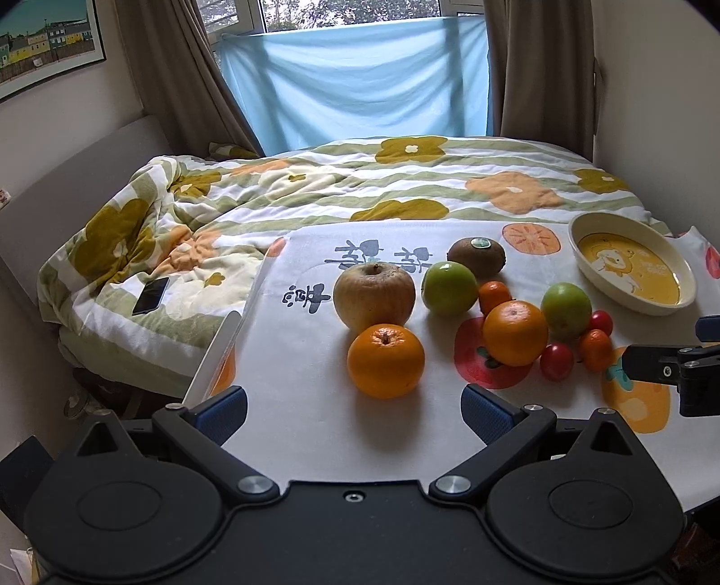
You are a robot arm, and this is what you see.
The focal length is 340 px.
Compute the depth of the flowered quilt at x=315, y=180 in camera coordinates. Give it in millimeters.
1058 mm, roughly.
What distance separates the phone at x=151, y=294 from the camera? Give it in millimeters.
That's 744 mm.
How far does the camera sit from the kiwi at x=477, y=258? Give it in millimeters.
336 mm or so.
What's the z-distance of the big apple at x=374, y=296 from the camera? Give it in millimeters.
The camera is 274 mm from the big apple at x=374, y=296.
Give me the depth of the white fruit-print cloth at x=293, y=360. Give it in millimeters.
About 308 mm.
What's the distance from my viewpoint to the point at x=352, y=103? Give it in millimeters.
Around 1413 mm.
